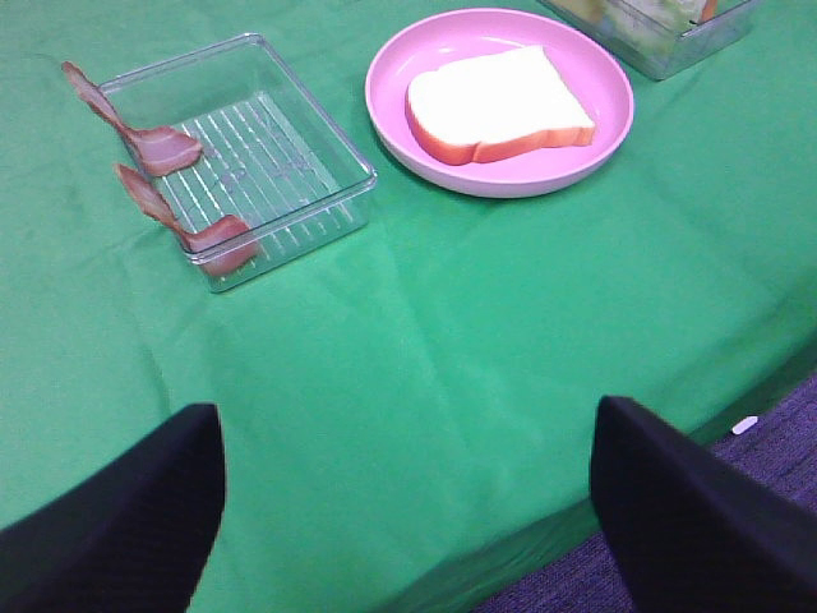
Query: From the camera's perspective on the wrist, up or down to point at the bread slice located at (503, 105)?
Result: Up
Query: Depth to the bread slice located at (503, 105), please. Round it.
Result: 0.49 m
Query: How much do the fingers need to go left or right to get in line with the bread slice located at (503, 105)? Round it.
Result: Right 0.08 m
